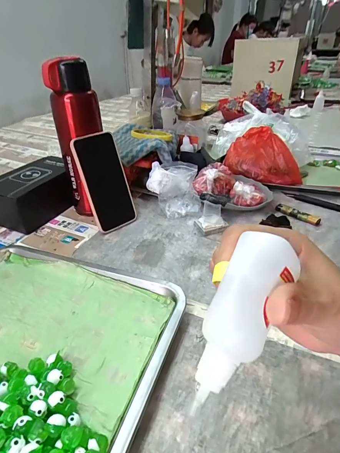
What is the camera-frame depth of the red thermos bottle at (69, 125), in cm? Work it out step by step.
Opposite edges: (51, 59), (90, 216)
Real size across the line of sight ≈ 28.7 cm
Size in pixels = √((90 − 51)² + (216 − 59)²) = 162 px
Focal length ≈ 290 px
Distance from the camera = focal length × real size ÷ size in pixels = 290 × 28.7 ÷ 162 = 51.4 cm
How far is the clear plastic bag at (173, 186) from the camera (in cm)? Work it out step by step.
Opposite edges: (173, 161), (173, 218)
Real size across the line of sight ≈ 11.4 cm
Size in pixels = 218 − 161 = 57 px
Distance from the camera = focal length × real size ÷ size in pixels = 290 × 11.4 ÷ 57 = 58.0 cm
